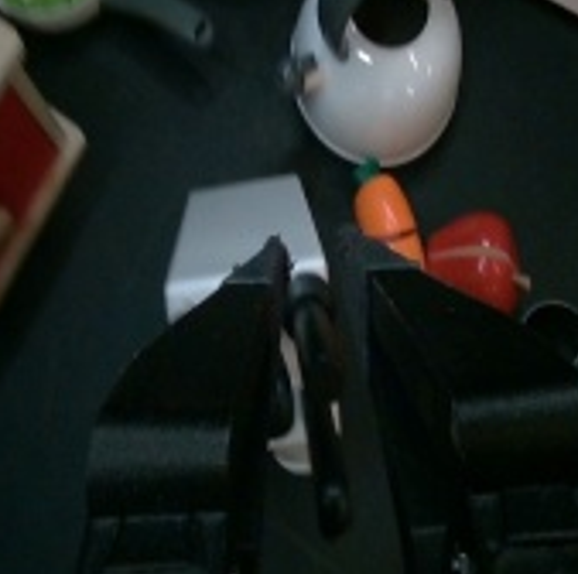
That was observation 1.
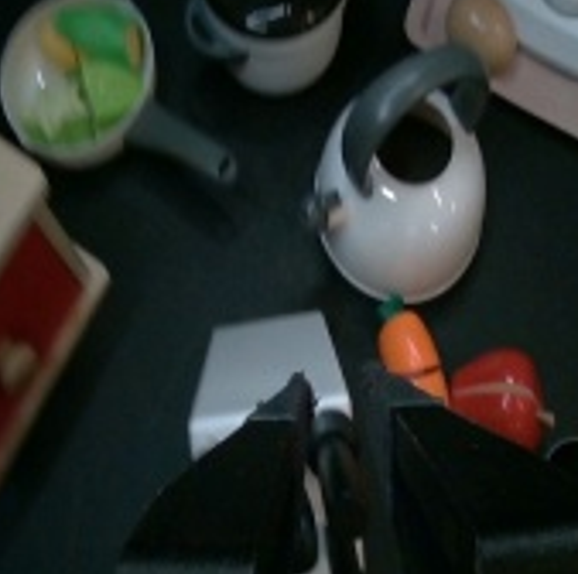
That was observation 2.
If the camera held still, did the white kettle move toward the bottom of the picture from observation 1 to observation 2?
yes

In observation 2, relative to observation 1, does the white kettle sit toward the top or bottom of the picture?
bottom

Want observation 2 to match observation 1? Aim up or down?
down

